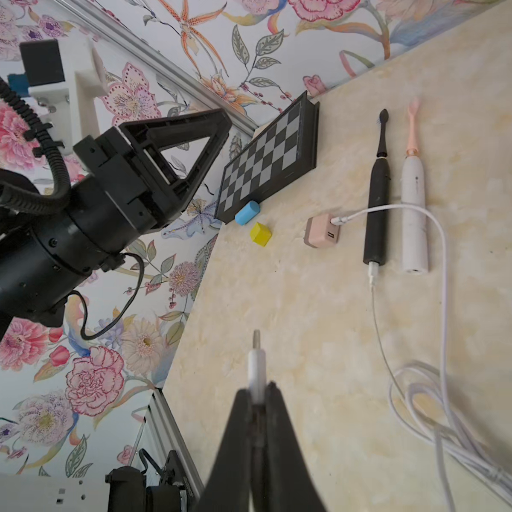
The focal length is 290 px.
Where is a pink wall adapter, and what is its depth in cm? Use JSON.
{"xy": [322, 233], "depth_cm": 40.3}
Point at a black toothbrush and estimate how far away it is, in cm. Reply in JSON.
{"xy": [382, 175], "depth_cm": 36.3}
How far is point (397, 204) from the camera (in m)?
0.318
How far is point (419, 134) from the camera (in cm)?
36.3
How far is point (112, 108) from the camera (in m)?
0.690
